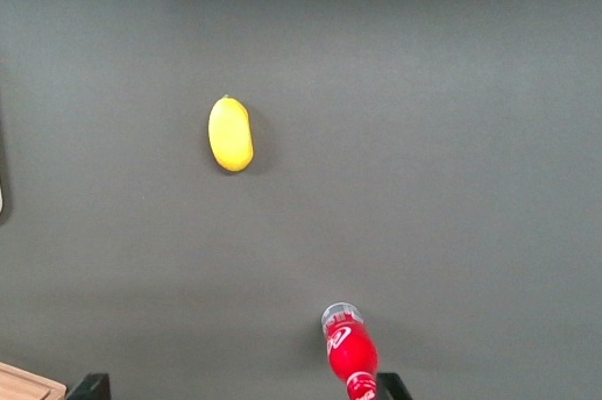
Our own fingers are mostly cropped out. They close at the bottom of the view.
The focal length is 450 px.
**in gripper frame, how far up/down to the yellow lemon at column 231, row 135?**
The gripper should go 11.2 cm up.

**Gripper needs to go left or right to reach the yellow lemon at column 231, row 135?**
Going by the photo, left.

